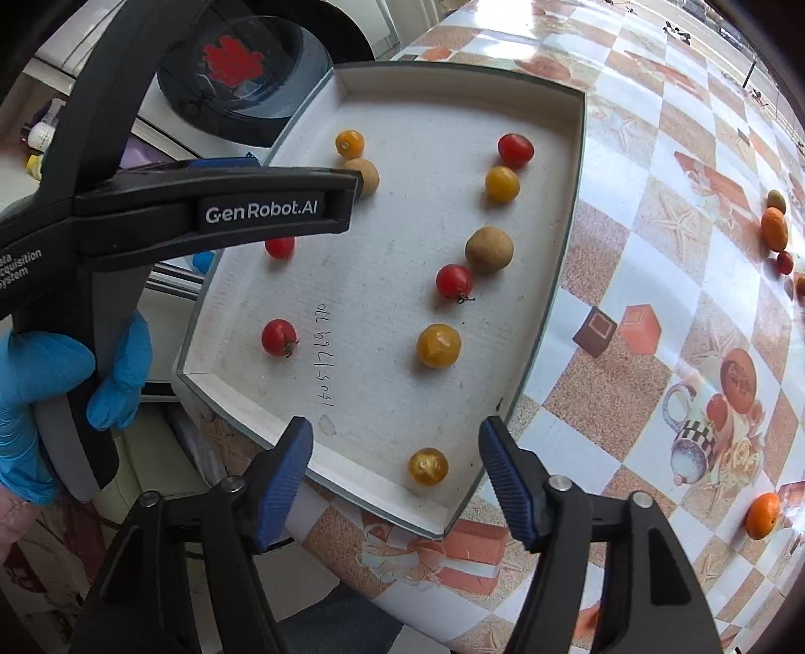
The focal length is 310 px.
**Question:** In a mirror-image copy of this photo, is the small red tomato seen at (277, 337) to the right or left of the tan round fruit seen at (490, 248)?
**Answer:** right

**Question:** Which arrow key, left or right, moves a cursor on this image from the yellow cherry tomato seen at (440, 341) toward the small red tomato seen at (277, 337)?
**Answer:** left

